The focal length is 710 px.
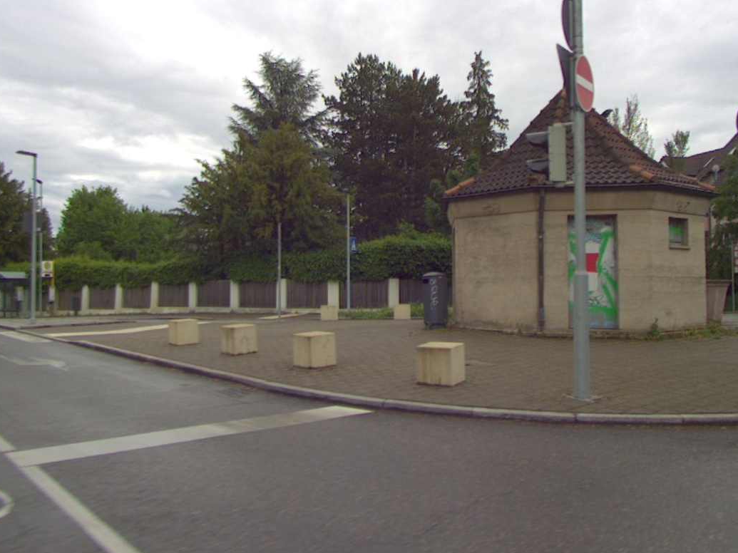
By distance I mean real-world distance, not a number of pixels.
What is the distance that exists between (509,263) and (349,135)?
40.9m

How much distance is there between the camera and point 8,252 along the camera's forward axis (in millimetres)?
48610

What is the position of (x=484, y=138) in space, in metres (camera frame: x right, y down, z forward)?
(6.05, -7.00, 37.38)

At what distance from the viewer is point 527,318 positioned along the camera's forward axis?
42.6 feet

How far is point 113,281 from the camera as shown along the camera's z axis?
39.6 m

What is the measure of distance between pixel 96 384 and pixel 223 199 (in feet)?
76.9

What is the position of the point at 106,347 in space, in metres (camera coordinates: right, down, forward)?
(-5.11, 1.33, 13.58)

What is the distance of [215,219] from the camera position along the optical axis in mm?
35861

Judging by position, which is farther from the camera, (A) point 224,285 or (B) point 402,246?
(A) point 224,285

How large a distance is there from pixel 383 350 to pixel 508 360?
6.66 feet

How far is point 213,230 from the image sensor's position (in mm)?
32389

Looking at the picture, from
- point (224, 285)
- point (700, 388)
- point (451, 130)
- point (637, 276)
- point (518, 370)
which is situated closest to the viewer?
point (700, 388)

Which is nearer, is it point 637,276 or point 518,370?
point 518,370

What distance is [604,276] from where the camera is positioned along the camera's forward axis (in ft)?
42.1

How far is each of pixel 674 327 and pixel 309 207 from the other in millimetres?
20941

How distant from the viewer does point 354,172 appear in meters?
48.2

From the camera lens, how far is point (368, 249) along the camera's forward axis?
3256 centimetres

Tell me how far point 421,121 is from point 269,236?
14977 millimetres

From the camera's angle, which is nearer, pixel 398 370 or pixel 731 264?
pixel 398 370

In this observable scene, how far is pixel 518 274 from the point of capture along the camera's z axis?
13.1m

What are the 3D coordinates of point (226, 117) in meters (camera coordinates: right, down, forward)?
(-9.43, -10.09, 46.06)

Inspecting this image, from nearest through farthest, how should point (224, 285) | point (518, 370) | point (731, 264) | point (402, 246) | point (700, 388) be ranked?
point (700, 388) → point (518, 370) → point (402, 246) → point (224, 285) → point (731, 264)

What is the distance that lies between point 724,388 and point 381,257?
2473 cm
